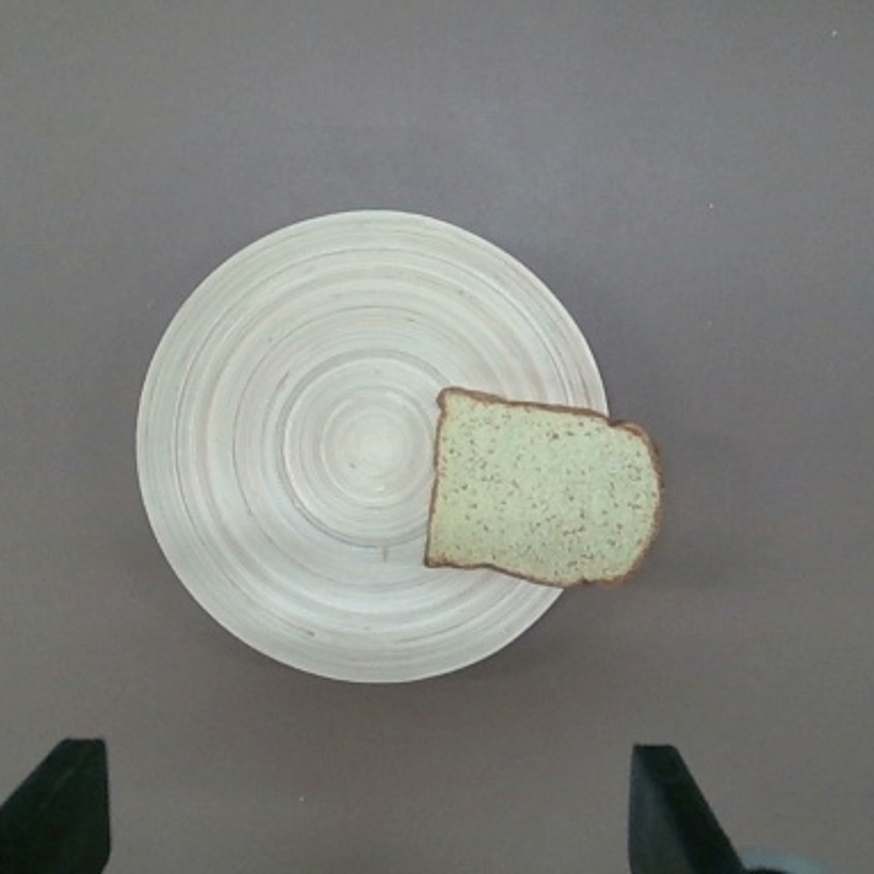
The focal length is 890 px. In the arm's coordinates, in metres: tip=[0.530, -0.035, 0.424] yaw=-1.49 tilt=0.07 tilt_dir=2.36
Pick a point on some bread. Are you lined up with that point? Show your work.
Bread: pixel (546, 491)
Going straight down, the gripper lands at: (448, 441)
Offset right in the image ≈ 0.060 m
Offset up in the image ≈ -0.028 m
Image right, in the arm's axes = (cos(yaw), sin(yaw)) = (cos(-1.49), sin(-1.49)) = (0.081, -0.997)
Image up, in the arm's axes = (-sin(yaw), cos(yaw)) = (0.997, 0.081)
Move = offset right * image right + offset up * image up = 0.060 * (0.081, -0.997) + (-0.028) * (0.997, 0.081) = (-0.023, -0.062) m
Goal = tip + move = (0.530, -0.035) + (-0.023, -0.062) = (0.507, -0.097) m
Length of the move = sqrt((-0.023)^2 + (-0.062)^2) = 0.066 m
Lined up (within 0.02 m)? 0.066 >= 0.02, so no
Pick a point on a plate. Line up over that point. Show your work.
Plate: pixel (302, 366)
Going straight down, the gripper lands at: (448, 441)
Offset right in the image ≈ -0.094 m
Offset up in the image ≈ 0.048 m
Image right, in the arm's axes = (cos(yaw), sin(yaw)) = (cos(-1.49), sin(-1.49)) = (0.081, -0.997)
Image up, in the arm's axes = (-sin(yaw), cos(yaw)) = (0.997, 0.081)
Move = offset right * image right + offset up * image up = -0.094 * (0.081, -0.997) + 0.048 * (0.997, 0.081) = (0.040, 0.098) m
Goal = tip + move = (0.530, -0.035) + (0.040, 0.098) = (0.570, 0.063) m
Length of the move = sqrt(0.040^2 + 0.098^2) = 0.106 m
Lined up to begin with (within 0.02 m)? 0.106 >= 0.02, so no
